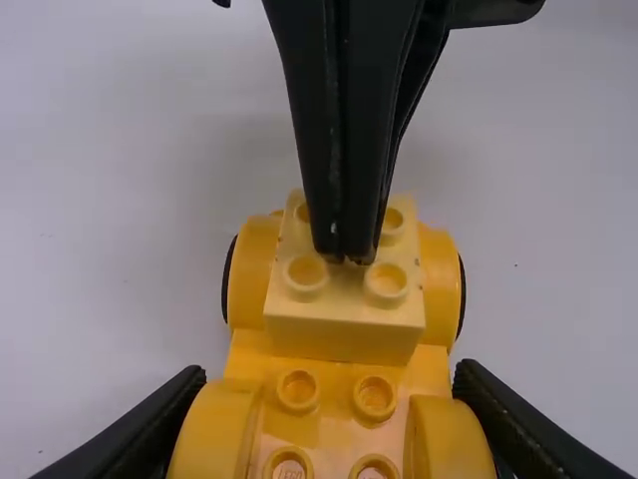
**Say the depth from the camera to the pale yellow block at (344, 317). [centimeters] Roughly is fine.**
8

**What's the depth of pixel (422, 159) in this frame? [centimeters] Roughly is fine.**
17

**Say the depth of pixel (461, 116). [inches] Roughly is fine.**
8

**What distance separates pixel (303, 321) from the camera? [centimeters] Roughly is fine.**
8

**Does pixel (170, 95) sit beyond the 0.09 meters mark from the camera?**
Yes

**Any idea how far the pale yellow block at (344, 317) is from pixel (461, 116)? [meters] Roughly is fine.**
0.15

